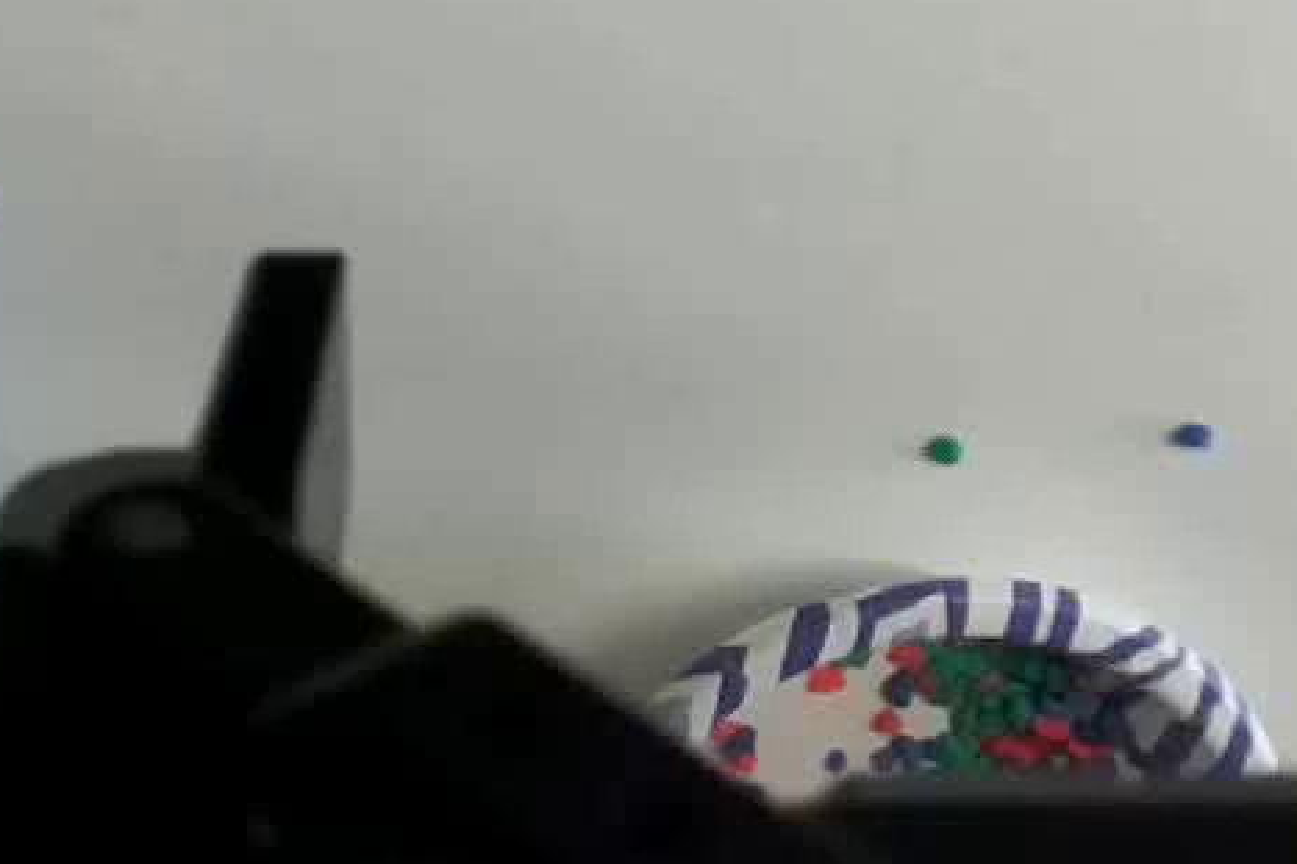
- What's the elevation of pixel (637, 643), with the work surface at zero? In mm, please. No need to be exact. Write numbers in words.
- Zero millimetres
